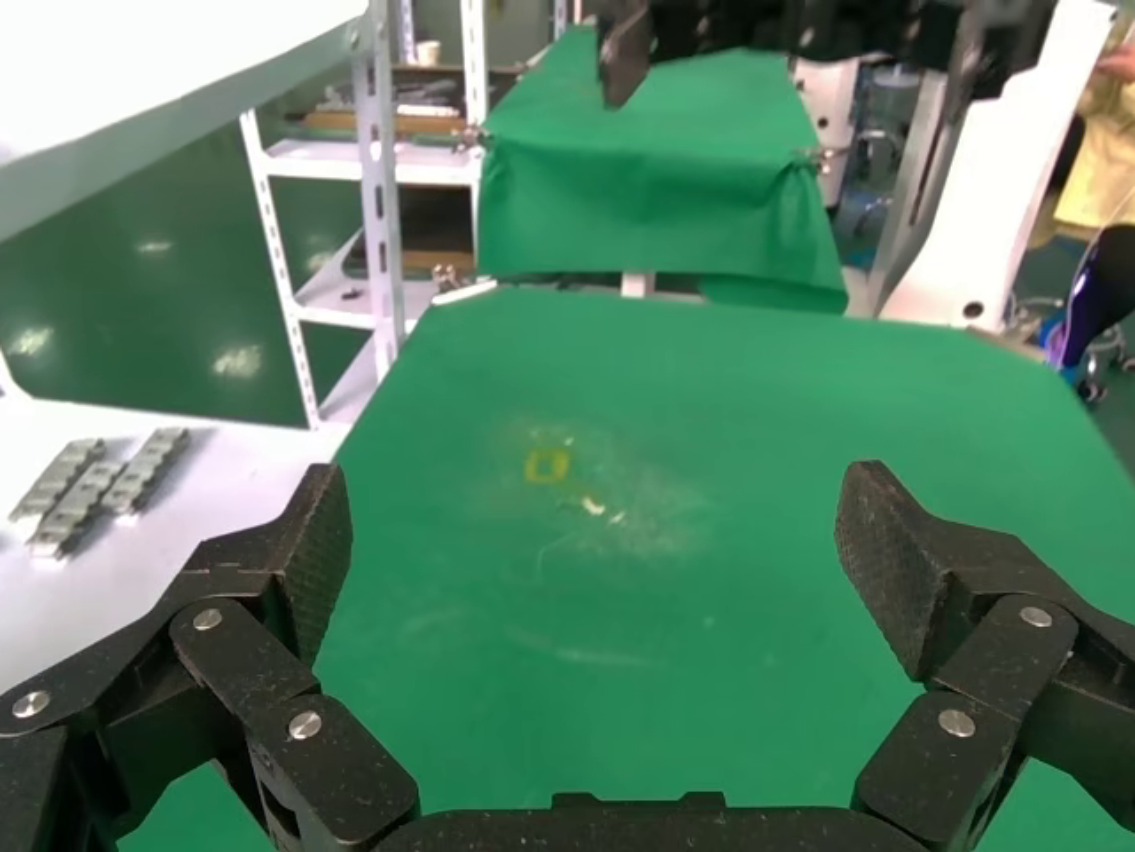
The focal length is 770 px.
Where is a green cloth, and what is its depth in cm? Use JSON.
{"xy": [664, 185], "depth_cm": 137.1}
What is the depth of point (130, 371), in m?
2.226
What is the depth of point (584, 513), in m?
0.540
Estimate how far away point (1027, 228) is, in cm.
181.5
